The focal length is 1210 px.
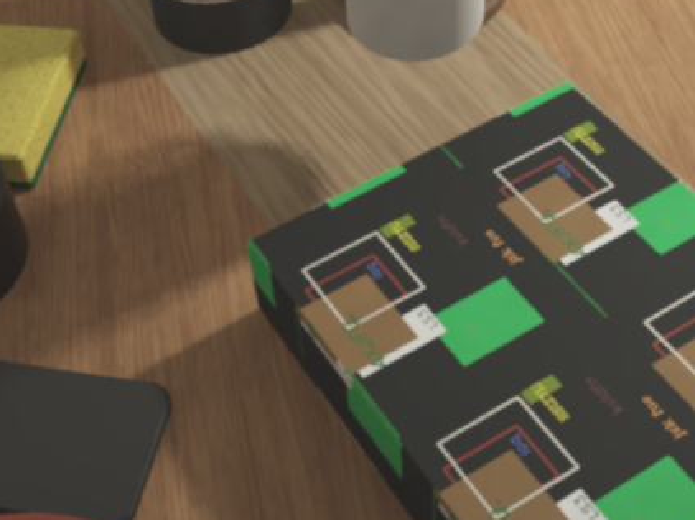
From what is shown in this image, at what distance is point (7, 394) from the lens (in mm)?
576

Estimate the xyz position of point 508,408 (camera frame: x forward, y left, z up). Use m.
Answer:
(0.504, -0.066, -0.061)

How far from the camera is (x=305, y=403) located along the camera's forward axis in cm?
57.4

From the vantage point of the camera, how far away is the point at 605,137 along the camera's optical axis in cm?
59.7

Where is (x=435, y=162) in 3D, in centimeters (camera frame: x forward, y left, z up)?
(59.3, -4.3, 4.8)

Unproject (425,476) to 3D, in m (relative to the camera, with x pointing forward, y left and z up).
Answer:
(0.487, -0.031, -0.086)

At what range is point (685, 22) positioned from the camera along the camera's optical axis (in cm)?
72.8

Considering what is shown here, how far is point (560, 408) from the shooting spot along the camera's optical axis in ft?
1.65

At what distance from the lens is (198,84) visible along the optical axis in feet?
2.35

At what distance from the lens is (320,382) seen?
0.57 metres

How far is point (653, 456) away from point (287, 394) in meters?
0.18

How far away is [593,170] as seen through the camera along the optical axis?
1.917 feet

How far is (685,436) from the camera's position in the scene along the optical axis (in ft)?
1.61
